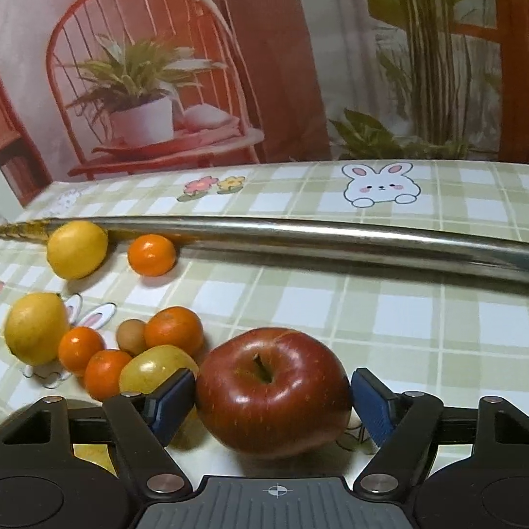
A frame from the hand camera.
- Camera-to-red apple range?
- Somewhere near 120 millimetres.
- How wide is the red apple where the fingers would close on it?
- My estimate is 56 millimetres.
